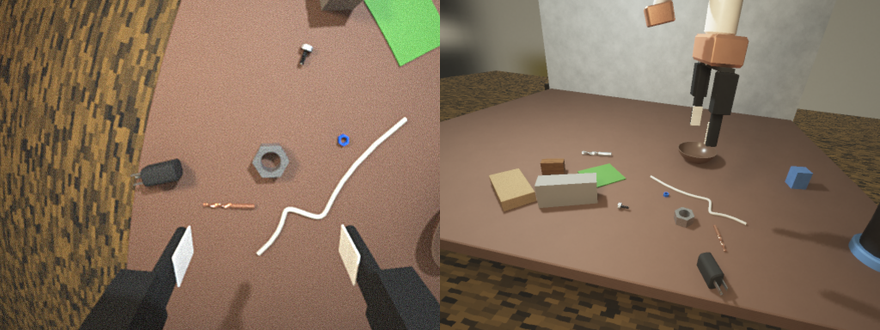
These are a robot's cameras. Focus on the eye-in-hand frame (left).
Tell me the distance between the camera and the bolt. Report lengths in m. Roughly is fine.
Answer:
Roughly 0.32 m
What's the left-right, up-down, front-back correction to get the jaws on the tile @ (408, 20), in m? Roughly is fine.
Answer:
Right 0.19 m / up 0.19 m / forward 0.20 m
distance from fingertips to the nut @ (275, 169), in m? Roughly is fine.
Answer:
Roughly 0.19 m
